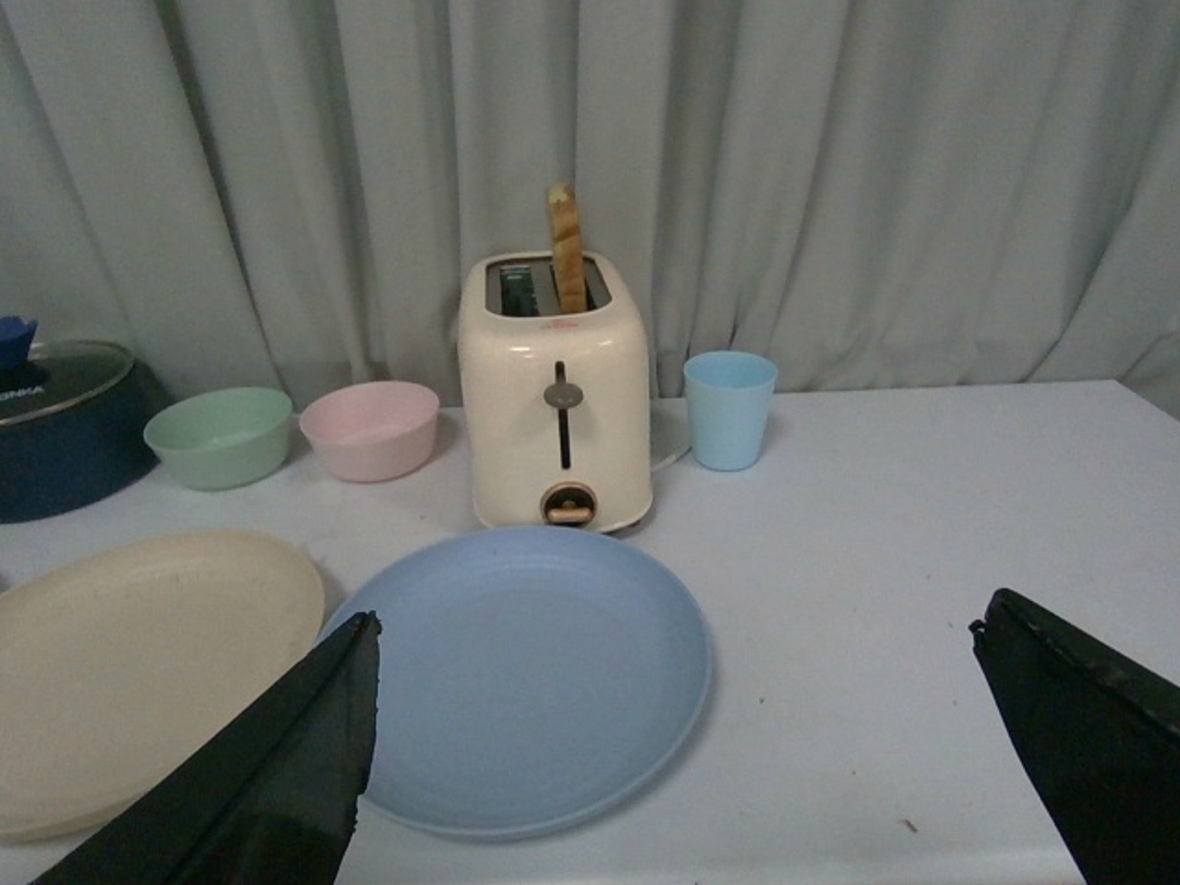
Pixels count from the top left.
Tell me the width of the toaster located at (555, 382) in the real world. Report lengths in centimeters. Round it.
Around 12 centimeters.

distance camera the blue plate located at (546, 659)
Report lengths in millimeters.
Around 441 millimeters.

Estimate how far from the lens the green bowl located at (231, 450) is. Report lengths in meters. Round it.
Around 0.60 meters.

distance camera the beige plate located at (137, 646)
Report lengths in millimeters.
Around 457 millimeters.

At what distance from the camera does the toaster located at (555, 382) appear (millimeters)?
Around 466 millimeters.

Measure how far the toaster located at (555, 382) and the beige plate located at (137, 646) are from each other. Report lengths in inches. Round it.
Around 12 inches.

